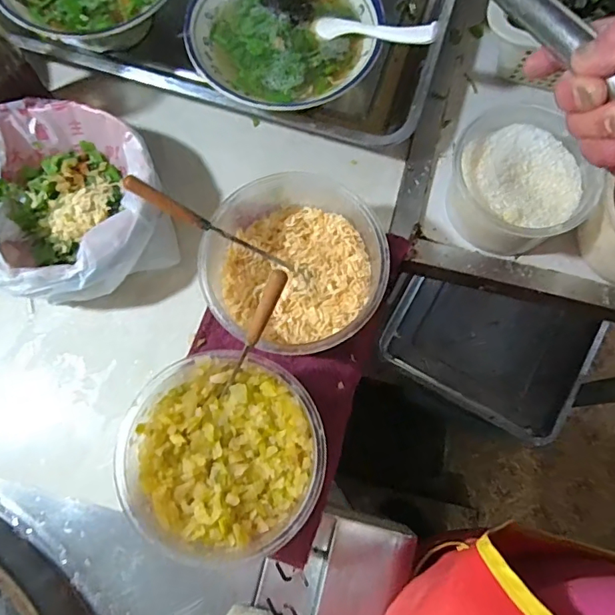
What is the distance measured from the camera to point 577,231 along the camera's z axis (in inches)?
19.65

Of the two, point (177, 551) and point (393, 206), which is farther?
point (393, 206)

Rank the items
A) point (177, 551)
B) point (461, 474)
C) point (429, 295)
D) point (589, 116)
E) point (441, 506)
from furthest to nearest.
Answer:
point (461, 474)
point (441, 506)
point (429, 295)
point (177, 551)
point (589, 116)

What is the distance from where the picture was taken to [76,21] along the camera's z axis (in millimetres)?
521

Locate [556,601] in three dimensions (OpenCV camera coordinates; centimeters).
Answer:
(11.6, 13.7, 22.6)

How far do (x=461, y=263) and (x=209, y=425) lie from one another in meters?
0.291

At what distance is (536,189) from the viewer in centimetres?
48.4

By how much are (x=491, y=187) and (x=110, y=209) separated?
37.1 cm

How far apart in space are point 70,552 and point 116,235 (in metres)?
0.325

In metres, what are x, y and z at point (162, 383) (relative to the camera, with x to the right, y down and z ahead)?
(-0.119, 0.063, 0.410)

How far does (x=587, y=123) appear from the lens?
28.5cm

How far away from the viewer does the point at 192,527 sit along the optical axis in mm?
389

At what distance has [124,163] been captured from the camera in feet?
1.642

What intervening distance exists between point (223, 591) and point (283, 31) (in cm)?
56.9

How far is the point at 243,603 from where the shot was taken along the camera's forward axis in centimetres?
48.1

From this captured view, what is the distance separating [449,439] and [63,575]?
100.4 cm

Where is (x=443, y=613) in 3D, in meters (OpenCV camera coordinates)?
(0.076, 0.171, 0.273)

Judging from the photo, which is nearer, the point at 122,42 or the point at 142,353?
the point at 142,353

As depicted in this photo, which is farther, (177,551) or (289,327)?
(289,327)

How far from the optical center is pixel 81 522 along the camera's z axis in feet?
1.687

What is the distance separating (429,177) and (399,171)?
34 millimetres

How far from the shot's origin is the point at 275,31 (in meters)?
0.515

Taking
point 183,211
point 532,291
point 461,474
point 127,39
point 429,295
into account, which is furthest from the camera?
point 461,474
